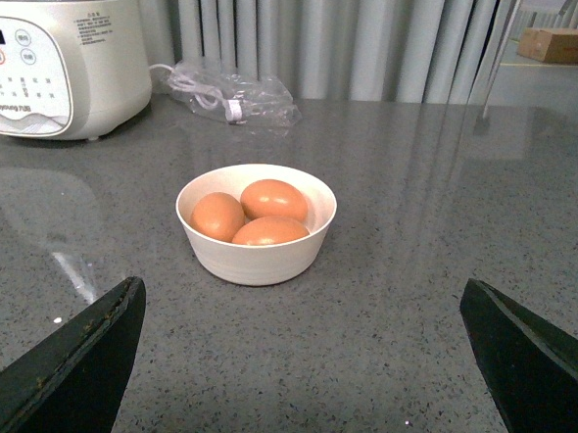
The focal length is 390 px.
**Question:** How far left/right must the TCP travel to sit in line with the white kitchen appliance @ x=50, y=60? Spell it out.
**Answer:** Left twenty-four centimetres.

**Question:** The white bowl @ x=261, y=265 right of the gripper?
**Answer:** No.

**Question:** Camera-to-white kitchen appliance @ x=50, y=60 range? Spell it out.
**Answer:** Forty-two centimetres.

